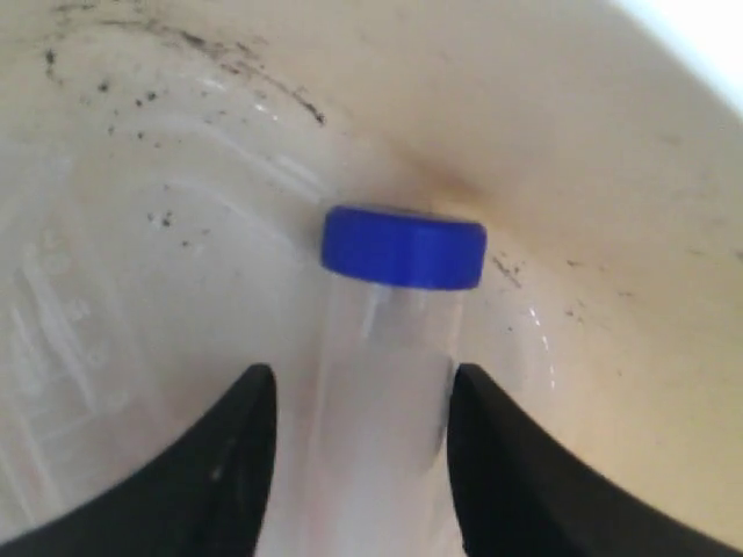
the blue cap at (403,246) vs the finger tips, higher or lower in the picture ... Higher.
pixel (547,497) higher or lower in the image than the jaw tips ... Lower.
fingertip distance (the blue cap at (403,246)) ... 37 millimetres.
